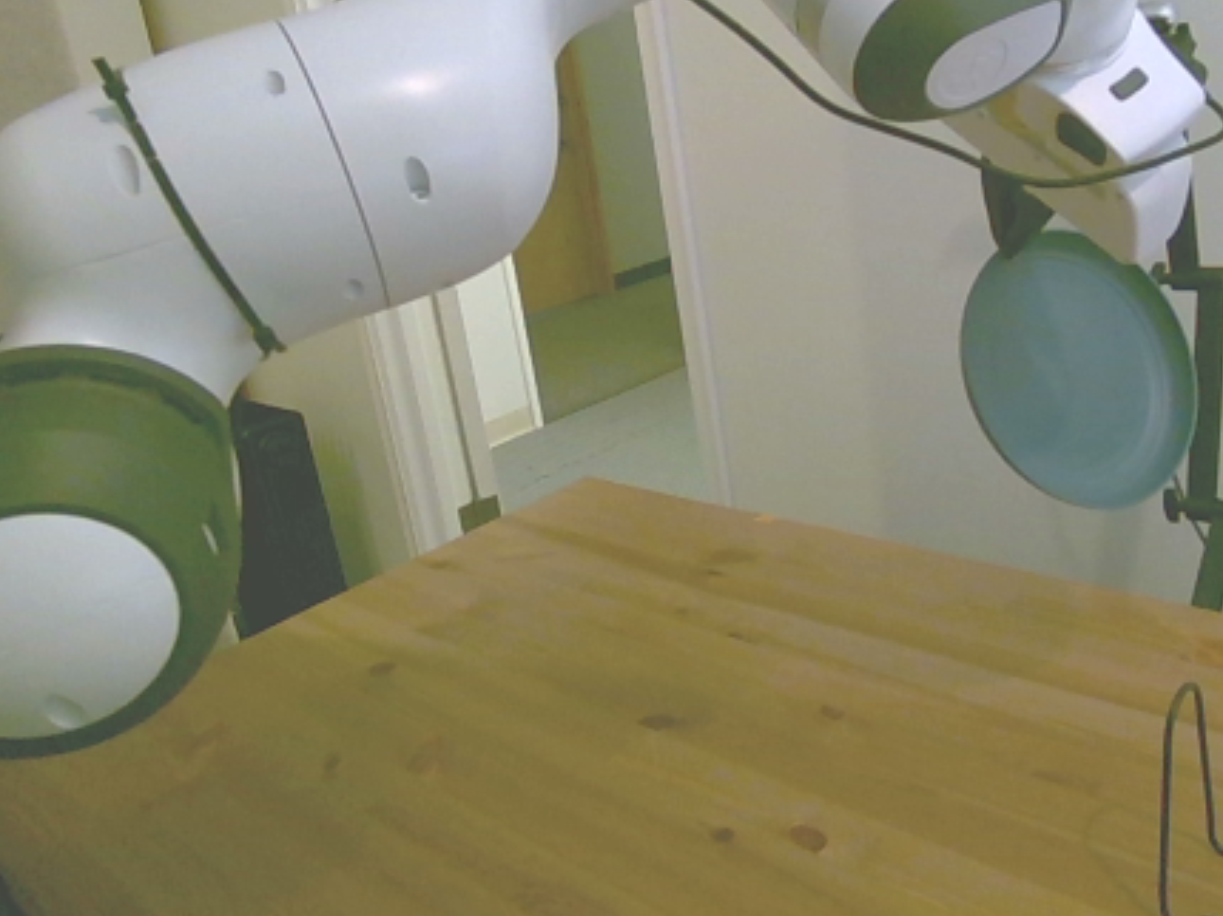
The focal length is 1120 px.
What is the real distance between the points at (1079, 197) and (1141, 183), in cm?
5.5
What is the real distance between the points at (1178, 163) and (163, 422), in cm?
47.8
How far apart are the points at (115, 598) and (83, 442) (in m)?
0.045
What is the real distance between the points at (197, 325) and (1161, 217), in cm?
46.3
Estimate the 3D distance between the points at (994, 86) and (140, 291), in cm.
34.9
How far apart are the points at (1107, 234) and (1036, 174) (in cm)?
5.4
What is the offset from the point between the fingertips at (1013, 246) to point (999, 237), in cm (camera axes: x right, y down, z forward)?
-1.3, -0.4, -1.6
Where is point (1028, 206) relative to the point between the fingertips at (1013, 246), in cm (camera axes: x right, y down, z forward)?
-0.8, -1.8, -7.0
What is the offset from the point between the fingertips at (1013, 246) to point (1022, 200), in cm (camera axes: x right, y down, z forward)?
-1.1, -2.1, -6.9
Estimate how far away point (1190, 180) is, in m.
0.589
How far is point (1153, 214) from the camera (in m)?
0.585
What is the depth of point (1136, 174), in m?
0.567
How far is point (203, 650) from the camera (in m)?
0.342
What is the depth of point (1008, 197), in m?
0.698
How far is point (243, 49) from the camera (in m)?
0.369
